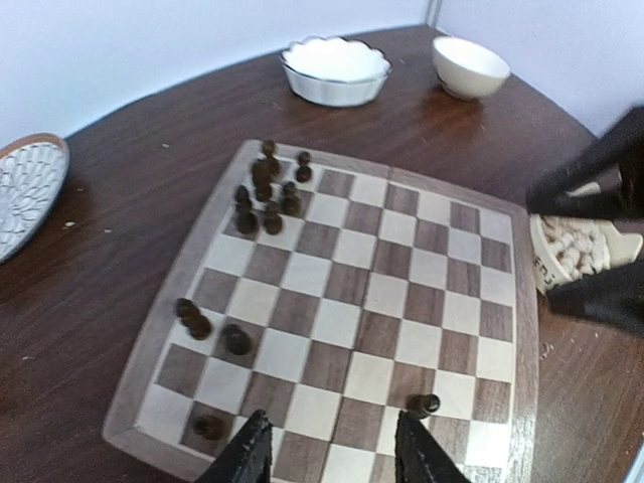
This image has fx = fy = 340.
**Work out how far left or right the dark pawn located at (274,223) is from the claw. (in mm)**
46 mm left.

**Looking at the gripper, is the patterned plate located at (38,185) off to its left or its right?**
Left.

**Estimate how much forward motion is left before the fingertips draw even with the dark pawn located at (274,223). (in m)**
0.173 m.

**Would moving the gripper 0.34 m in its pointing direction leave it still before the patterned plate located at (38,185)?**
No.

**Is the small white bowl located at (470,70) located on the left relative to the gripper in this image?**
No.

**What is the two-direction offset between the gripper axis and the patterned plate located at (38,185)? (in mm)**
347 mm left, then 37 mm up.

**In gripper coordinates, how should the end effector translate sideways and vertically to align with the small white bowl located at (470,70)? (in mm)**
175 mm right, then 146 mm up.

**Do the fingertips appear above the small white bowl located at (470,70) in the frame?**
No.

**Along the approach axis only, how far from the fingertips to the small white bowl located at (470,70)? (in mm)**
375 mm.

